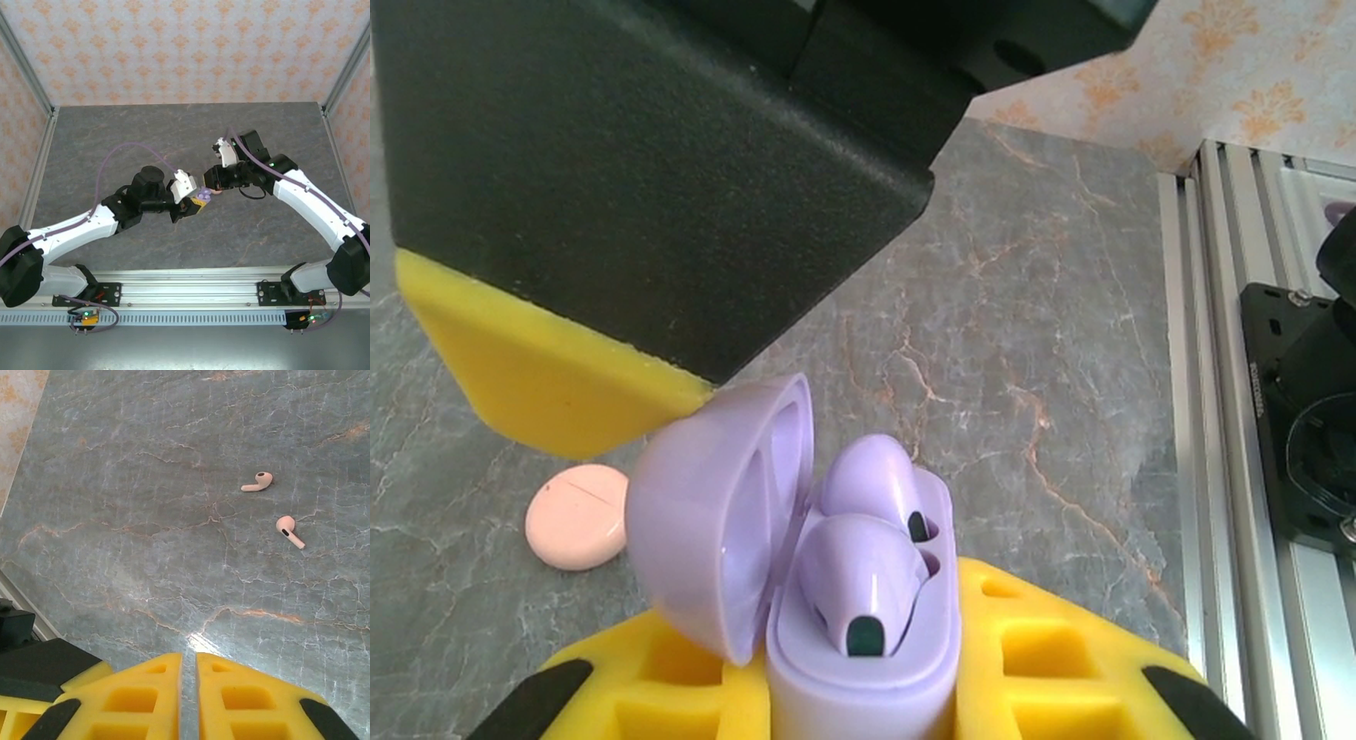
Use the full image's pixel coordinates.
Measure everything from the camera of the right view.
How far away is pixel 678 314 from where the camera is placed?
66mm

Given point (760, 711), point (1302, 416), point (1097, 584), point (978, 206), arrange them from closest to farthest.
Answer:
point (760, 711) → point (1097, 584) → point (1302, 416) → point (978, 206)

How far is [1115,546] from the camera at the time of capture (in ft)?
0.986

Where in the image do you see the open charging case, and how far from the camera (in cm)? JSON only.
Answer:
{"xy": [863, 698], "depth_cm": 5.4}

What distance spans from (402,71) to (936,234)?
417mm

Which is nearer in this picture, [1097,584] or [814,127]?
[814,127]

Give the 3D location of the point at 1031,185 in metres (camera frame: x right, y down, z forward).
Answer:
(0.146, -0.154, 0.501)

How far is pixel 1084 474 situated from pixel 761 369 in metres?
0.190

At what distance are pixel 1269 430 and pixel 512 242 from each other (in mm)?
397

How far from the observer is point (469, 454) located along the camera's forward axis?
309 millimetres

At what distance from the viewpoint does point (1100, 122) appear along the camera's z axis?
58.7cm

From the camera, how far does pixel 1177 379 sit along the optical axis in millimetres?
378

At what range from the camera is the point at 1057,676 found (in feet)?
0.225

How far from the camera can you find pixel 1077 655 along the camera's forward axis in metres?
0.066

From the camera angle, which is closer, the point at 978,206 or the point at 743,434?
the point at 743,434

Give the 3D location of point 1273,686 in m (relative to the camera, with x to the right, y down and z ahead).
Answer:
(0.181, 0.137, 0.260)

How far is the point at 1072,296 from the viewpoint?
417 millimetres

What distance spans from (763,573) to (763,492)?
10 millimetres
